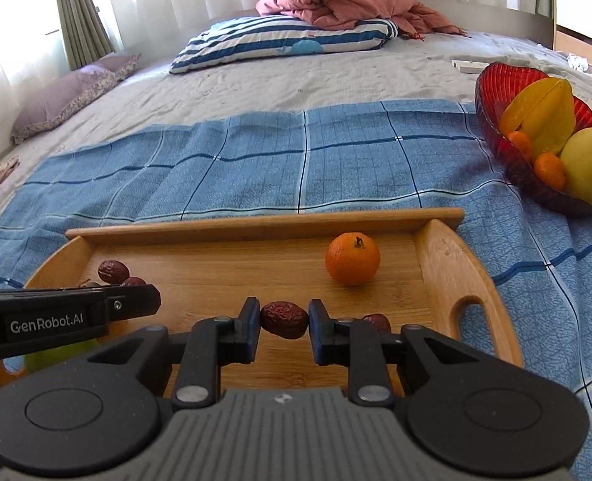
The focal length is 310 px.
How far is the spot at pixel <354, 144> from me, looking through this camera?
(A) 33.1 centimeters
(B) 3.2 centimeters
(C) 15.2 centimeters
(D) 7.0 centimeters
A
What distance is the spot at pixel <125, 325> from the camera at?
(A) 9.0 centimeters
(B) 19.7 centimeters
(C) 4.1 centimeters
B
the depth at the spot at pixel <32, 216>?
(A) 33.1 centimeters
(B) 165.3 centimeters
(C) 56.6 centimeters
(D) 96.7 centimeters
A
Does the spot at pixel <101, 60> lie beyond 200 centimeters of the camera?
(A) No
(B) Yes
A
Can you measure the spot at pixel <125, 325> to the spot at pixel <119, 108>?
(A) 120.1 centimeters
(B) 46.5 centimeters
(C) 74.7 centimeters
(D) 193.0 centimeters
C
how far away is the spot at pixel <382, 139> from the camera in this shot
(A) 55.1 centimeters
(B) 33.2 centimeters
B
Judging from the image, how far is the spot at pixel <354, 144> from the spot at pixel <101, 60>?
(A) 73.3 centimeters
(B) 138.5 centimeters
B
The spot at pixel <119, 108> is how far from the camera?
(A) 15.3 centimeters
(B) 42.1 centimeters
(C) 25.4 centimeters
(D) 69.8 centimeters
D
